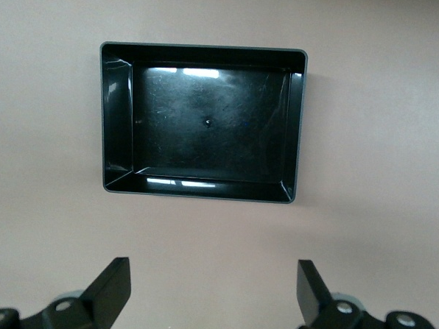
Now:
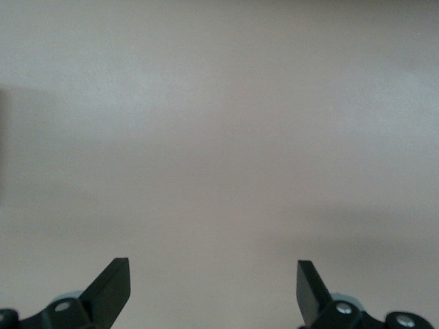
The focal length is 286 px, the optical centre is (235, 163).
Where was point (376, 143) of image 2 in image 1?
[402, 157]
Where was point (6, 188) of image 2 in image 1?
[18, 152]
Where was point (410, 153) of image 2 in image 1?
[437, 173]
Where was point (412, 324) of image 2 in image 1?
on the gripper
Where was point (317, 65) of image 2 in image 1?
[355, 67]
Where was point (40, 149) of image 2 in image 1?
[55, 117]
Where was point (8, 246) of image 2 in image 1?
[14, 211]
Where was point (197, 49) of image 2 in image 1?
[229, 33]
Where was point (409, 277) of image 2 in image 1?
[412, 297]
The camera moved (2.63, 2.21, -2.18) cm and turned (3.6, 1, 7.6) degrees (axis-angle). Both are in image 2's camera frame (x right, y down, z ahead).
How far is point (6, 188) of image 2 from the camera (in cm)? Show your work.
Match in image 1: (18, 152)
Lens distortion: small
With the camera's turn undone = (18, 152) rotated by (-3.6, -1, -7.6) degrees = (11, 200)
Disparity in y = 200 - 188 = 12 px
Pixels from centre = 200 - 163 = 37 px
Depth = (focal length * move down - pixels from centre * move ahead) / disparity = (286 * 2.21 - 37 * (-2.18)) / 12 = (632.06 - (-80.66)) / 12 = 712.72 / 12 = 59.4 cm
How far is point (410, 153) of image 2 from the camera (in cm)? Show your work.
Match in image 1: (437, 173)
Lens distortion: small
With the camera's turn undone = (437, 173) rotated by (-3.6, -1, -7.6) degrees = (431, 165)
Disparity in x = 431 - 410 = 21 px
Pixels from centre = 431 - 235 = 196 px
Depth = (focal length * move right - pixels from centre * move ahead) / disparity = (286 * 2.63 - 196 * (-2.18)) / 21 = (752.18 - (-427.28)) / 21 = 1179.46 / 21 = 56.2 cm
